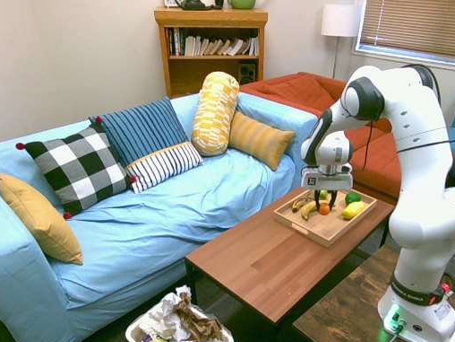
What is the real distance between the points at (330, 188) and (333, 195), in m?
0.035
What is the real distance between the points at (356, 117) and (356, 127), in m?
0.047
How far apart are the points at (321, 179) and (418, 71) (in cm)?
58.9
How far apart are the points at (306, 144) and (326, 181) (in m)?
0.222
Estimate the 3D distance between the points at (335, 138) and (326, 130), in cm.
15.8
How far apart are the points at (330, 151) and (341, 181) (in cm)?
20.7
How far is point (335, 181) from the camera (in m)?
1.389
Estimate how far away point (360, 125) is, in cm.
105.2
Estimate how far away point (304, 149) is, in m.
1.233
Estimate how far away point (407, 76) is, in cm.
83.7
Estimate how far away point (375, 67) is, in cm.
93.9
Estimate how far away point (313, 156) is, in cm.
121.4
